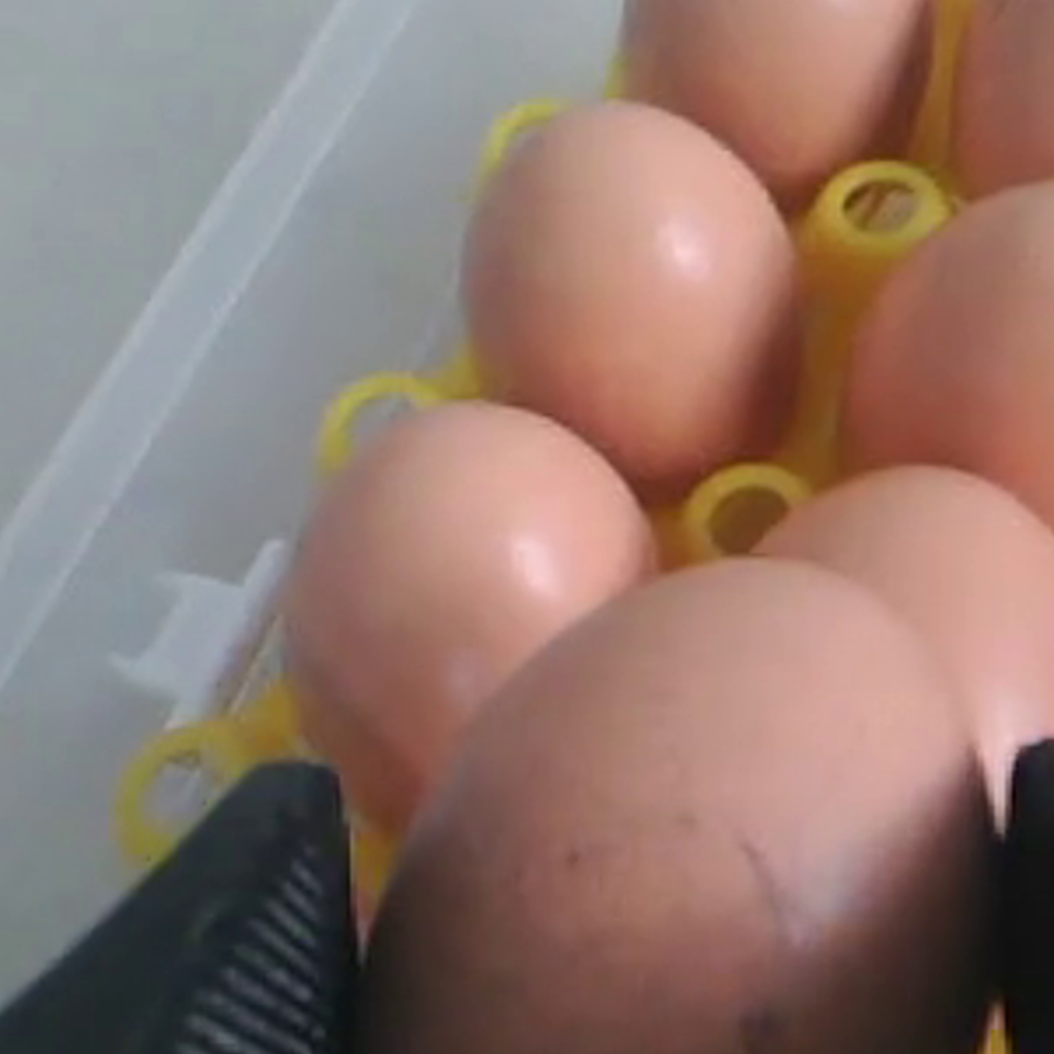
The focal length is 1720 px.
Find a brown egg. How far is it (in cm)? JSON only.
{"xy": [674, 992], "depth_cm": 10.0}
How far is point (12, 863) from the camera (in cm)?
22.2
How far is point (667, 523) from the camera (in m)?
0.19
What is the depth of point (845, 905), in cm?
10.3
